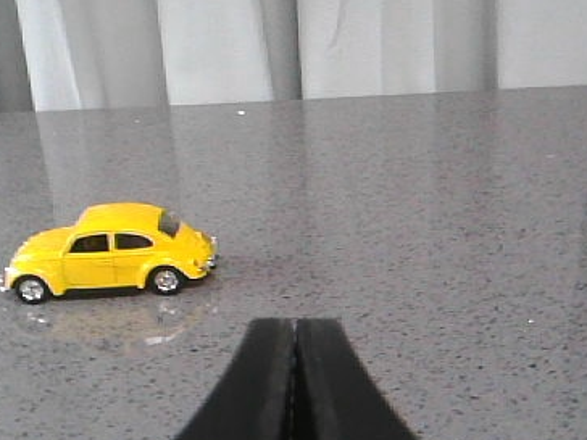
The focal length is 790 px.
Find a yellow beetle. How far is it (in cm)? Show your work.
Pixel: (121, 244)
Edges: (13, 257), (214, 243)
Span in pixels = √((214 − 13)² + (257 − 243)²) = 201 px
Actual span ≈ 10.4 cm
Depth = focal length × actual span ÷ span in pixels = 790 × 10.4 ÷ 201 = 40.9 cm
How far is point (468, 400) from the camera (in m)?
0.316
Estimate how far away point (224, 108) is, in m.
0.744
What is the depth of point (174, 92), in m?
0.782
